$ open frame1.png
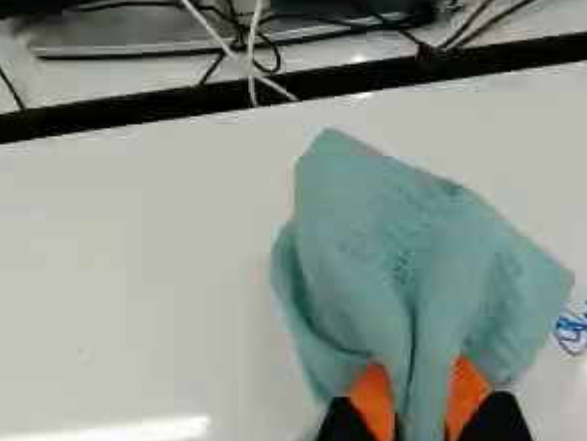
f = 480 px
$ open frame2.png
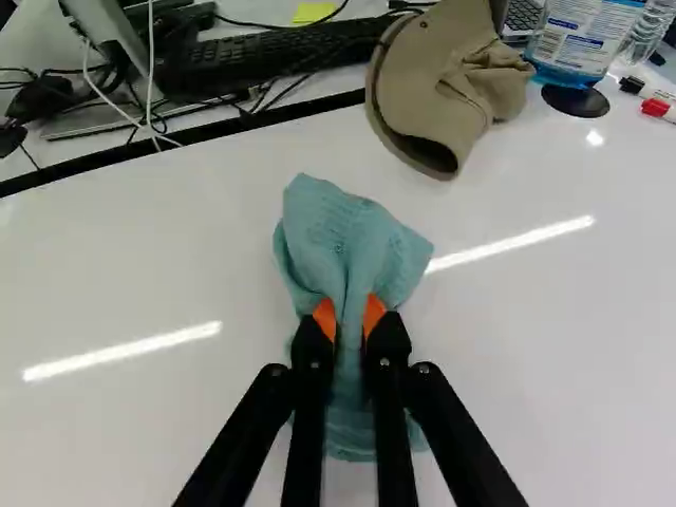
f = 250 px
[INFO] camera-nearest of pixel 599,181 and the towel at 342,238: towel at 342,238
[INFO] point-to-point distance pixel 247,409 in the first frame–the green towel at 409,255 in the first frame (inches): 4.2
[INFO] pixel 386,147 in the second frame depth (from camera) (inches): 12.3
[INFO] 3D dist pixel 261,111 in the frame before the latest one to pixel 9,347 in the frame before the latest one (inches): 7.9
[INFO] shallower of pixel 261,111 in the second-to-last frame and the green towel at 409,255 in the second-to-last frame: green towel at 409,255 in the second-to-last frame
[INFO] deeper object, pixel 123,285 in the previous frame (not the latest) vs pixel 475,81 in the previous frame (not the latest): pixel 475,81 in the previous frame (not the latest)
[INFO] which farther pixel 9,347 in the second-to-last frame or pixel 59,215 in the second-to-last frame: pixel 59,215 in the second-to-last frame
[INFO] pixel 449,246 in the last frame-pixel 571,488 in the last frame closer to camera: pixel 571,488 in the last frame
